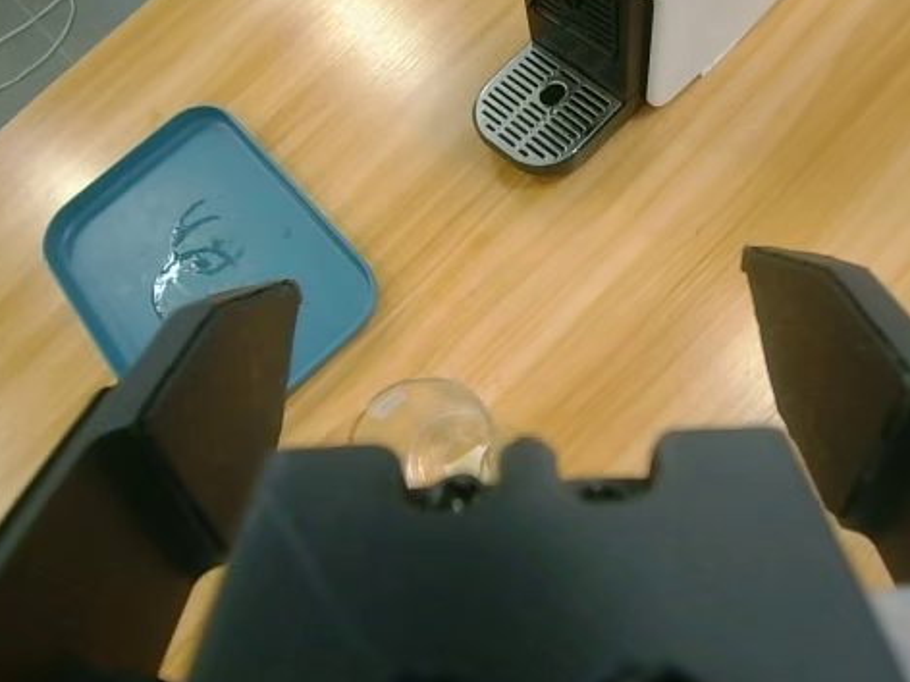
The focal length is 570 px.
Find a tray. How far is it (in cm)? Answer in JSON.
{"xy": [195, 216], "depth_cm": 41.4}
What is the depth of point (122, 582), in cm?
7.1
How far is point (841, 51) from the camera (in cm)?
38.3
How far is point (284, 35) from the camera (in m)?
0.457
